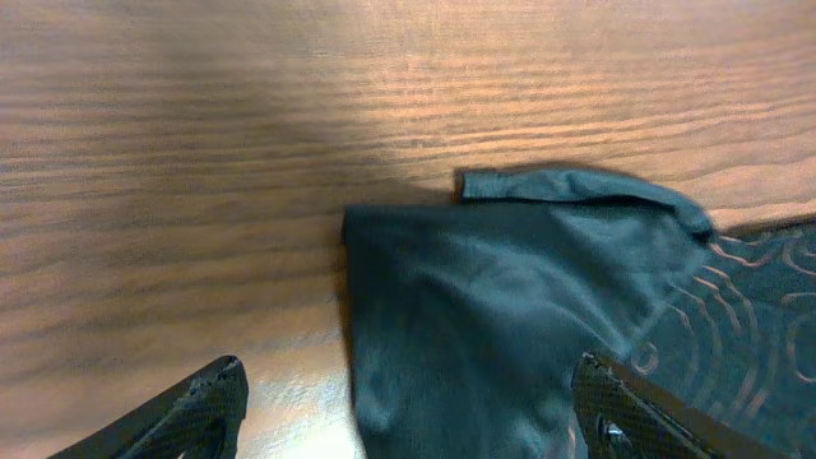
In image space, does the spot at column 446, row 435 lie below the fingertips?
Yes.
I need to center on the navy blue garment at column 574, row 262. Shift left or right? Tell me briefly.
Going by the photo, right.
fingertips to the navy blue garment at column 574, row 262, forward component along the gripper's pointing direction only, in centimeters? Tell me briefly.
Something like 9.5 centimetres.
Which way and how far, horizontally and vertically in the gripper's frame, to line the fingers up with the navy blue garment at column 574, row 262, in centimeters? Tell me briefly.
It's 7.6 centimetres right and 2.5 centimetres down.
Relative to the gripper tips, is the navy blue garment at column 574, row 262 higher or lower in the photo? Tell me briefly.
In the photo, the navy blue garment at column 574, row 262 appears higher than the gripper tips.
